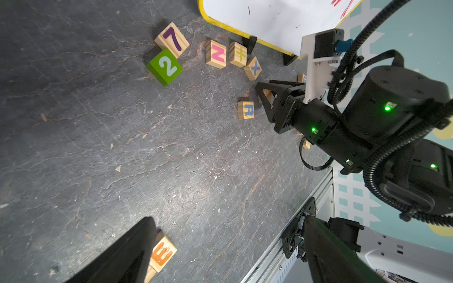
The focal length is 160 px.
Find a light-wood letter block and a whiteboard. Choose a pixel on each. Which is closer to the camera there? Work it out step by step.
Light-wood letter block: pixel (216, 50), depth ≈ 23.9 cm
Whiteboard: pixel (279, 21), depth ≈ 27.3 cm
Depths: 23.9 < 27.3
Closer to the camera: light-wood letter block
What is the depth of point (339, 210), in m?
0.697
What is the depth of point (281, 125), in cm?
26.4
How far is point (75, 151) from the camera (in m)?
0.151
